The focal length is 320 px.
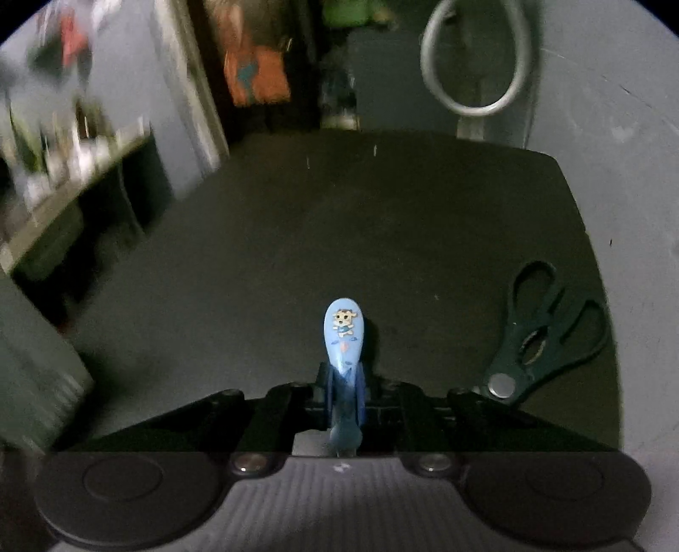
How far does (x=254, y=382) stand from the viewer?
0.19 m

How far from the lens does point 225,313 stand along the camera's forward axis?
23.4 cm

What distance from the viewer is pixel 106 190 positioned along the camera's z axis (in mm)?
896

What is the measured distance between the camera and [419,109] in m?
0.89

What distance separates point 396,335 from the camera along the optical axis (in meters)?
0.20

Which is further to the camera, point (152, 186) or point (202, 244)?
point (152, 186)

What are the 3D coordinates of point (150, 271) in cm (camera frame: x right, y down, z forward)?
(-20.4, -2.5, 28.6)

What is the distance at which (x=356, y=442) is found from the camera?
0.13 metres

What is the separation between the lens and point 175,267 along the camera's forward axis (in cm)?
28.3

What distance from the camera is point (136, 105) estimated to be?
0.75 m

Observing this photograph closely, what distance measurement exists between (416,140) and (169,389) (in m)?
0.41

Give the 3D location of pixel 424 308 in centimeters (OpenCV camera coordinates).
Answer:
(5.5, 0.9, 21.2)

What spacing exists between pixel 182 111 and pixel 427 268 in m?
0.94

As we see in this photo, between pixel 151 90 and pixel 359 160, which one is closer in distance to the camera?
pixel 359 160

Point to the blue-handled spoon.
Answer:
(343, 336)

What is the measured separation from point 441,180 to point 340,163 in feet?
0.43

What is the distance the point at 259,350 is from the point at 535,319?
18.7cm

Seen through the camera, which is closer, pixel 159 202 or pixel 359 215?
pixel 359 215
